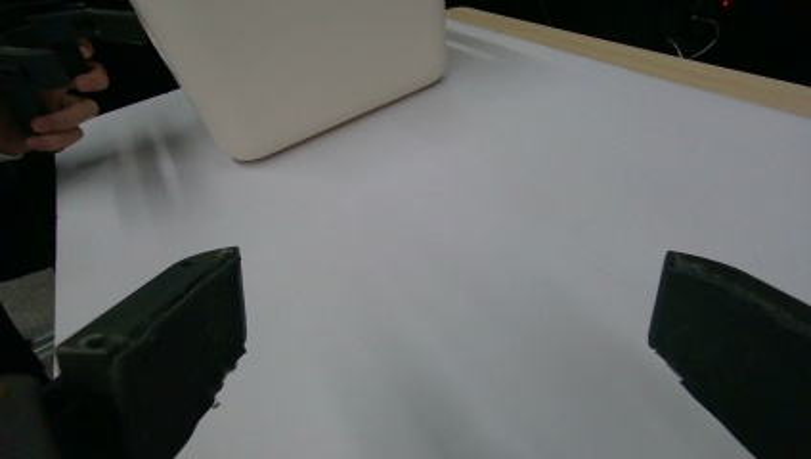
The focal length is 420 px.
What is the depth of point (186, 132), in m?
0.446
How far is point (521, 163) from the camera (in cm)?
30.7
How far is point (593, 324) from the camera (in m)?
0.202
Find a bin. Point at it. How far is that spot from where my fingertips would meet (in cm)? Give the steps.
Where the fingertips would meet: at (437, 253), depth ≈ 11.2 cm
Bin: at (306, 65), depth ≈ 33.9 cm
Forward = object depth - fingertip depth = 33.9 - 11.2 = 22.7 cm
Right of the fingertips ≈ -8.9 cm
Down from the fingertips ≈ -14.0 cm
Distance = sqrt(forward^2 + right^2 + down^2) = sqrt(22.7^2 + (-8.9)^2 + (-14.0)^2) = 28.1 cm
